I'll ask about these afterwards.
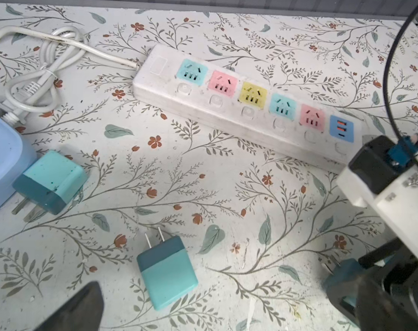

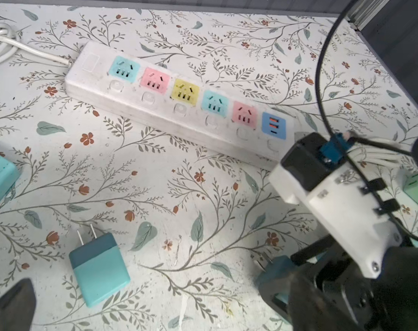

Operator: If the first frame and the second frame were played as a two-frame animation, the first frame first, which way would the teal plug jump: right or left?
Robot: Left
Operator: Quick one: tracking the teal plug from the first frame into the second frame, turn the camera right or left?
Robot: Left
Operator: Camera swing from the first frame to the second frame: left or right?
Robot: Right
